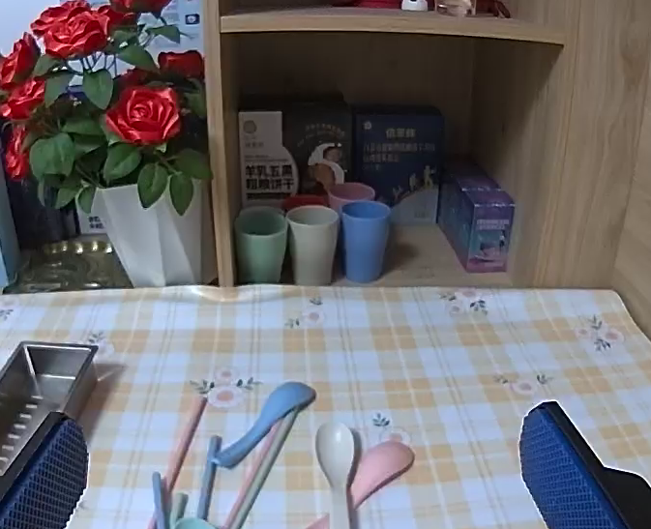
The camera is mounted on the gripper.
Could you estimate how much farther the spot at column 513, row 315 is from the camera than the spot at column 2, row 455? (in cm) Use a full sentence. The distance from the camera to the spot at column 513, row 315 exceeds that to the spot at column 2, row 455 by 25.2 cm.
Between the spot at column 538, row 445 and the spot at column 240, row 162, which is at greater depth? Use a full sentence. Seen from the camera, of the spot at column 538, row 445 and the spot at column 240, row 162 the further one is the spot at column 240, row 162.
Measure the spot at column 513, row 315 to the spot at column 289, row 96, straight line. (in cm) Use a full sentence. The direct distance between the spot at column 513, row 315 and the spot at column 289, row 96 works out to 51.7 cm.
